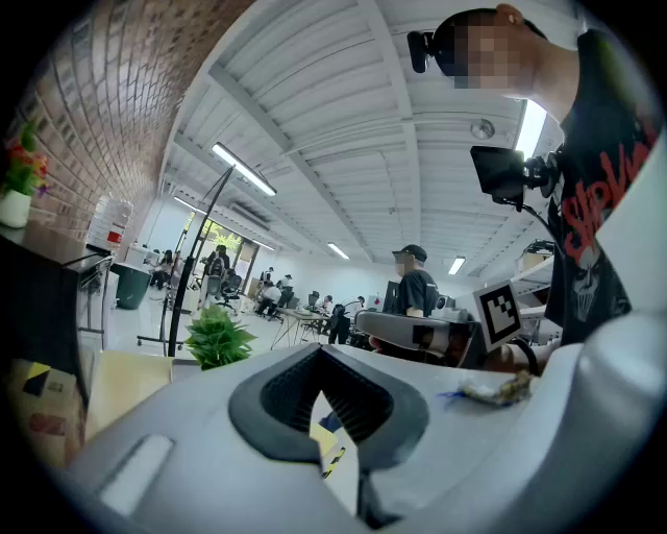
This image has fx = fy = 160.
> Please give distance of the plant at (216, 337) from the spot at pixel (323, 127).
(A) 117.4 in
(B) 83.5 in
B
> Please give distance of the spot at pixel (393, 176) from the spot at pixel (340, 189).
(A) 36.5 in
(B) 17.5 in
A
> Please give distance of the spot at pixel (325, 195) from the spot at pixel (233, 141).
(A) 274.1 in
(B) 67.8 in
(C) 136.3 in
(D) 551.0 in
B
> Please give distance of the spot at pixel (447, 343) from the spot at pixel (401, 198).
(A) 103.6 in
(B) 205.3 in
A
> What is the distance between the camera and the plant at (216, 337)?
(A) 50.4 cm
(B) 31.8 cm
B
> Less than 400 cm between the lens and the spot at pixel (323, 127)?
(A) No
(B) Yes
B
